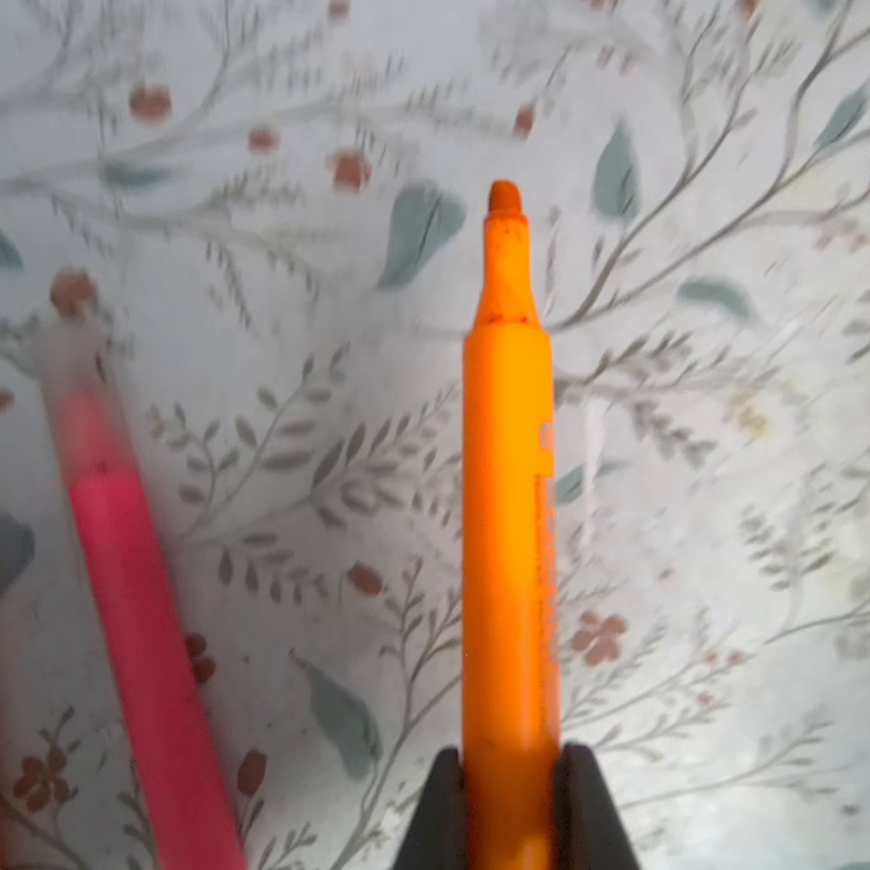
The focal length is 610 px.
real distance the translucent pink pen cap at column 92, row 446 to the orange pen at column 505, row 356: 110 mm
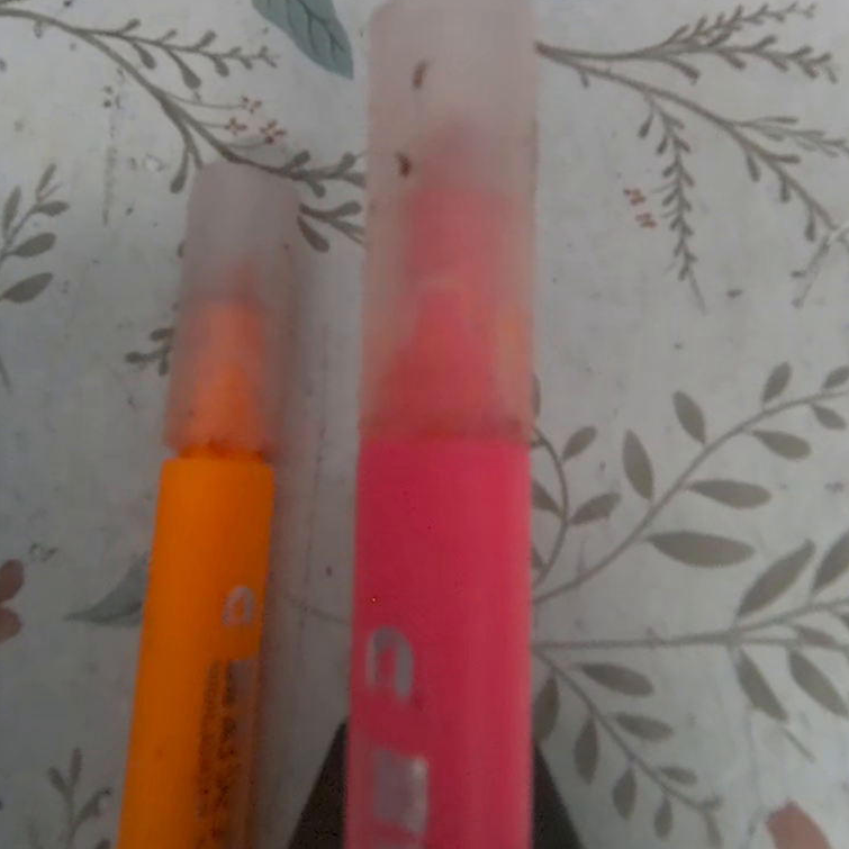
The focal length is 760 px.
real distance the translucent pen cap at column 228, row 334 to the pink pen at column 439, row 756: 62 mm
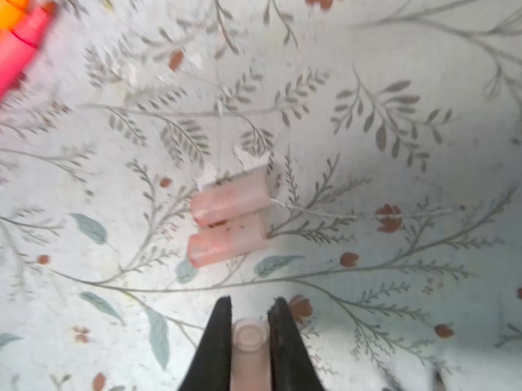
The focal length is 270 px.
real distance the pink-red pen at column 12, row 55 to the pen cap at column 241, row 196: 147 mm
